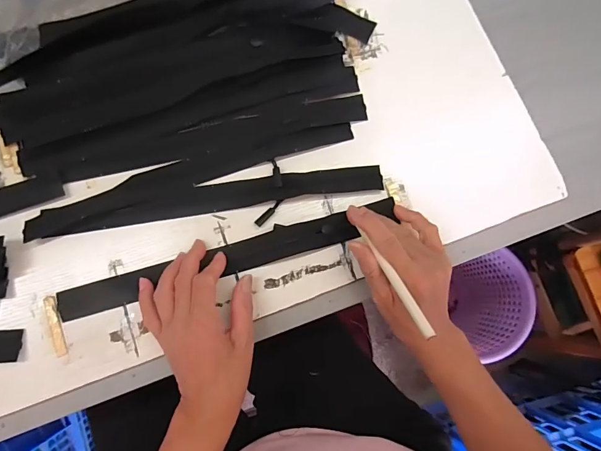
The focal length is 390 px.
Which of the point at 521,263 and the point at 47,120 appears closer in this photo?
the point at 47,120

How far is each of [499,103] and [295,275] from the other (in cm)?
29.4

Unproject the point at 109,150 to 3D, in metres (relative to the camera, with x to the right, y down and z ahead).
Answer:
(-0.202, -0.079, 0.402)

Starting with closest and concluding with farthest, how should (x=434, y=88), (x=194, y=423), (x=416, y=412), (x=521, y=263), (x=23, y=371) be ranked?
(x=194, y=423) → (x=23, y=371) → (x=434, y=88) → (x=416, y=412) → (x=521, y=263)

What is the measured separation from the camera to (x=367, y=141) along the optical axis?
42.8 cm

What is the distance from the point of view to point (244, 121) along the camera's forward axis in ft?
1.36

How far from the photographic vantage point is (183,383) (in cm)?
33.8

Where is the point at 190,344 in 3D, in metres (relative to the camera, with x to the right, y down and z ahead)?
(-0.093, 0.101, 0.326)

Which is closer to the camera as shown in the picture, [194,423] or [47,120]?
[194,423]

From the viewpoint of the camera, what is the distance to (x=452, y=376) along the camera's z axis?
37.2 centimetres

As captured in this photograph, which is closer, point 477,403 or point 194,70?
point 477,403

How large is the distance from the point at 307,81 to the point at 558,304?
3.424 ft

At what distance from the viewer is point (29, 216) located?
0.38 meters

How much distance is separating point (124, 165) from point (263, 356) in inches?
11.80

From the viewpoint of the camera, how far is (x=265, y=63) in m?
0.41

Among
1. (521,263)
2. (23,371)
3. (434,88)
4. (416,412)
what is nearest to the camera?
(23,371)

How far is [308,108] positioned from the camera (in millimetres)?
423

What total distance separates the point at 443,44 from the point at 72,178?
0.43 m

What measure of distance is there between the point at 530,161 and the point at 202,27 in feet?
1.24

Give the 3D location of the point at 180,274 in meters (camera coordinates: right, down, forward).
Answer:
(-0.112, 0.046, 0.359)

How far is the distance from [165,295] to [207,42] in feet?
0.86

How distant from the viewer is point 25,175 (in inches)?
15.36

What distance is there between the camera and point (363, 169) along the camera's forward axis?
423mm
